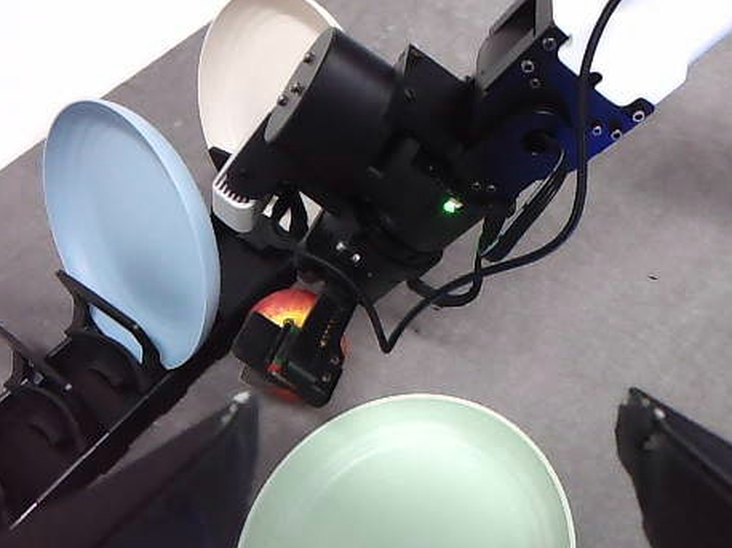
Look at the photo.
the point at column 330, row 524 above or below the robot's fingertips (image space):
below
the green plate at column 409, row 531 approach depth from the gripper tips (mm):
251
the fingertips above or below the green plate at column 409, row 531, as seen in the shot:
above
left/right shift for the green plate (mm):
left by 20
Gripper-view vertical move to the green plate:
down
